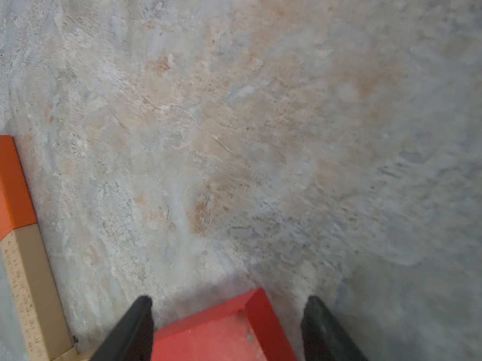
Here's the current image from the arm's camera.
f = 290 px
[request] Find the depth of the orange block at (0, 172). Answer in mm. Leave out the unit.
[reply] 184
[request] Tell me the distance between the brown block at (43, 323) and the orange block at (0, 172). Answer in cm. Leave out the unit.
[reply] 9.0
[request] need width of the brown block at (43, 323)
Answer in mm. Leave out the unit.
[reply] 27
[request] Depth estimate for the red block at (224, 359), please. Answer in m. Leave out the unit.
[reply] 0.101
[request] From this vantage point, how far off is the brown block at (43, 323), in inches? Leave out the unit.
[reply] 6.6
